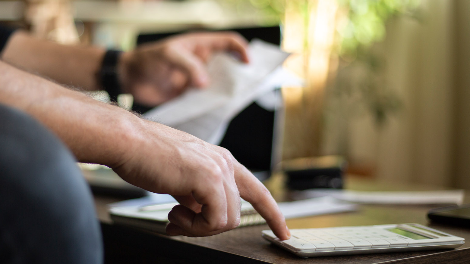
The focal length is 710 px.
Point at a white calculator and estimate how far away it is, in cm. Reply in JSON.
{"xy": [364, 239], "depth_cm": 51.9}
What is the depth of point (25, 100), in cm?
48.0
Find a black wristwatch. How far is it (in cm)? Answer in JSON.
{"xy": [111, 74], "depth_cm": 85.7}
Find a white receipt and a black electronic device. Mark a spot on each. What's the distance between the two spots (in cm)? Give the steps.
White receipt: pixel (389, 197), depth: about 75.5 cm
Black electronic device: pixel (314, 172), depth: about 82.1 cm
Offset across the image: about 7.2 cm
Depth offset = 82.1 - 75.5 = 6.6 cm
Distance = sqrt(offset across the image^2 + depth offset^2) = sqrt(7.2^2 + 6.6^2) = 9.8 cm
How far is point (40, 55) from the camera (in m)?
0.852
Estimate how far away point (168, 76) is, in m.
0.865
